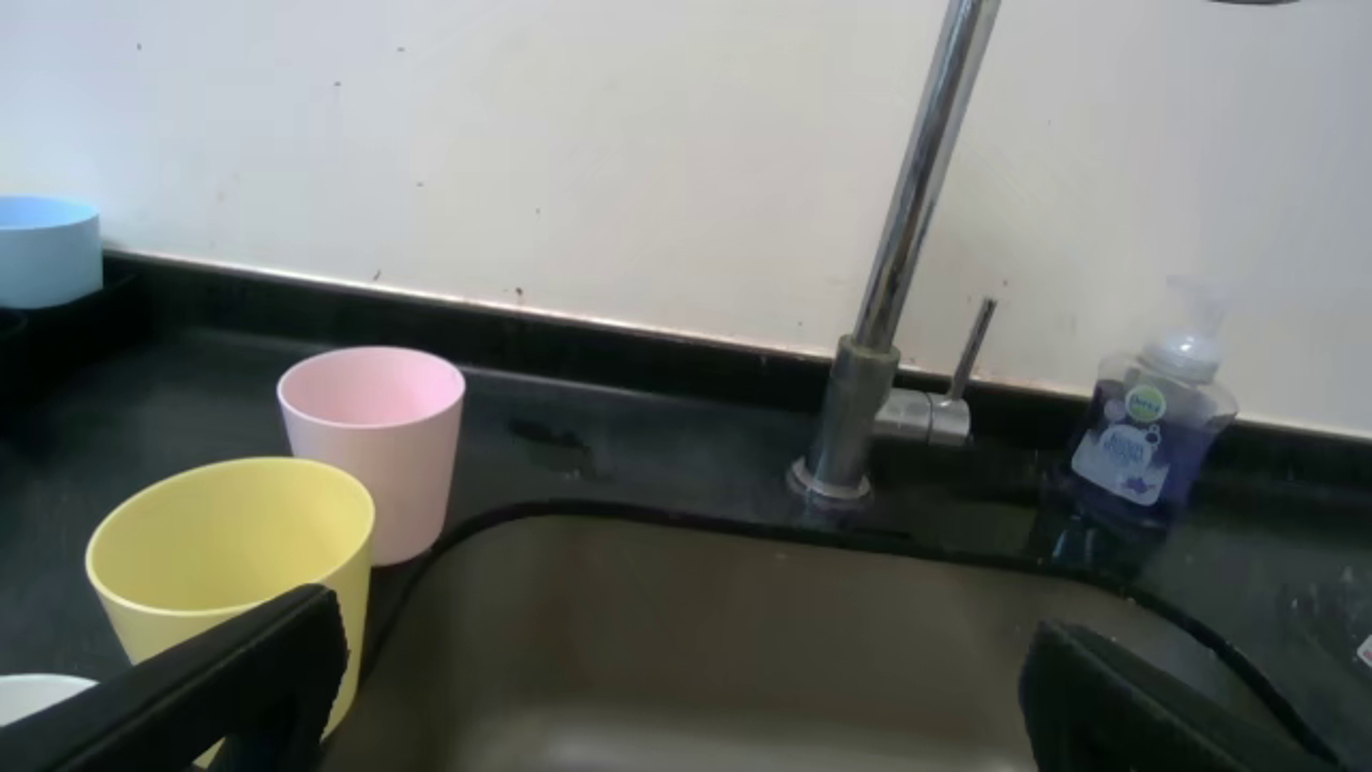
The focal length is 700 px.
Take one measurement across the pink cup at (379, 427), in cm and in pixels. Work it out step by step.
True size: about 10.0 cm
Edge pixels: (360, 348), (412, 556)
Apparent size = sqrt((412 - 360)^2 + (556 - 348)^2) = 214 px
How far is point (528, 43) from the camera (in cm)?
42.1
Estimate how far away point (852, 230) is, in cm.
46.8
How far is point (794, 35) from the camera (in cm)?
41.7
